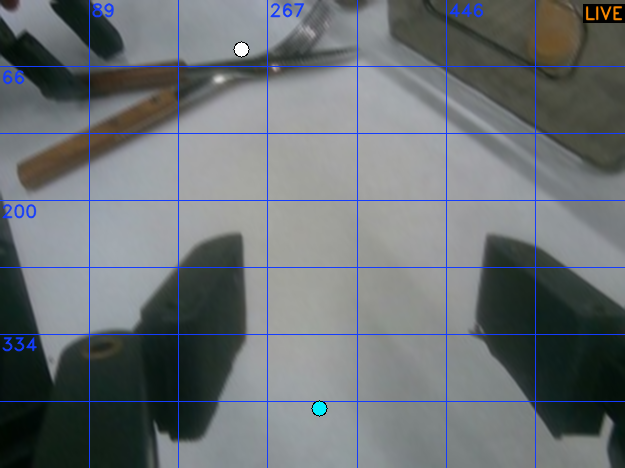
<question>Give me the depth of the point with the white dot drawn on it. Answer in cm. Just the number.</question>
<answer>27.3</answer>
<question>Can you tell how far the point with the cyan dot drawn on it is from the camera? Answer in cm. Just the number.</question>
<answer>15.7</answer>
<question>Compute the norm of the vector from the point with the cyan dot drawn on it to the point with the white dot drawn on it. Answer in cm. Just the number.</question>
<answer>22.2</answer>
